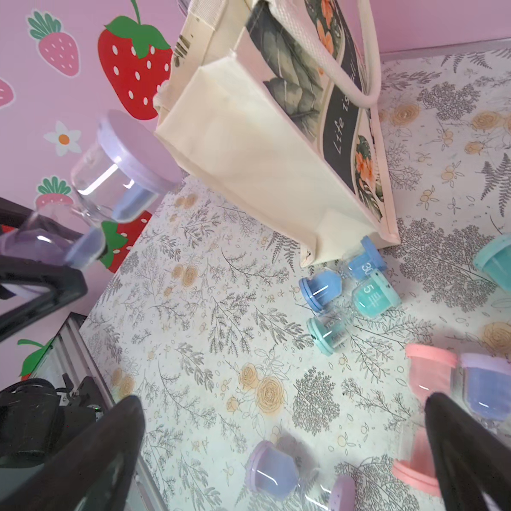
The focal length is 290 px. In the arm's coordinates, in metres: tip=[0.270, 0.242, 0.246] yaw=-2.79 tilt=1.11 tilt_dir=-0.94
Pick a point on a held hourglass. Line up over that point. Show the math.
Held hourglass: pixel (117, 177)
Where the gripper would land: (404, 438)
Gap right in the image ~ -0.057 m
Gap up in the image ~ 0.085 m
Image right, in the arm's axes = (cos(yaw), sin(yaw)) = (cos(-2.79), sin(-2.79)) = (-0.939, -0.344)
Image up, in the arm's axes = (-sin(yaw), cos(yaw)) = (0.344, -0.939)
Move = gap right * image right + gap up * image up = -0.057 * (-0.939, -0.344) + 0.085 * (0.344, -0.939) = (0.083, -0.060) m
Target = tip + move = (0.270, 0.242) + (0.083, -0.060) = (0.353, 0.182) m
Distance to move = sqrt(0.083**2 + (-0.060)**2) = 0.102 m
Lined up before the move (within 0.02 m)? 0.102 >= 0.02, so no
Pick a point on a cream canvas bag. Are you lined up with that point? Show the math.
Cream canvas bag: pixel (254, 146)
Where the gripper would land: (404, 438)
Gap right in the image ~ -0.053 m
Gap up in the image ~ 0.206 m
Image right, in the arm's axes = (cos(yaw), sin(yaw)) = (cos(-2.79), sin(-2.79)) = (-0.939, -0.344)
Image up, in the arm's axes = (-sin(yaw), cos(yaw)) = (0.344, -0.939)
Move = gap right * image right + gap up * image up = -0.053 * (-0.939, -0.344) + 0.206 * (0.344, -0.939) = (0.121, -0.175) m
Target = tip + move = (0.270, 0.242) + (0.121, -0.175) = (0.391, 0.067) m
Distance to move = sqrt(0.121**2 + (-0.175)**2) = 0.213 m
Lined up (within 0.02 m)? 0.213 >= 0.02, so no
